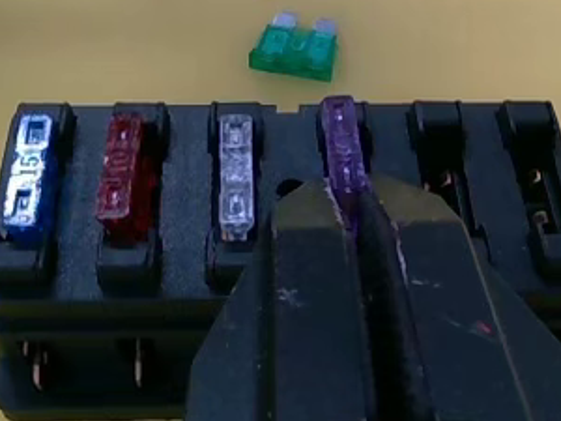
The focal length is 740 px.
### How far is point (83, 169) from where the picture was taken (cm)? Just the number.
11.7

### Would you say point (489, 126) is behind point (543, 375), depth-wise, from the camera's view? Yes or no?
yes

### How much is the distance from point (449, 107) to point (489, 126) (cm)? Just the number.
0.8

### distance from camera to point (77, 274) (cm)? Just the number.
10.7

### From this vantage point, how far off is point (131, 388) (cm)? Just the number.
11.8

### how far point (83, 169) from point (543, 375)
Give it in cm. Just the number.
7.7

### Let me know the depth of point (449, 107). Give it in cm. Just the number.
12.1

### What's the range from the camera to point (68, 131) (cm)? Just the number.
11.9

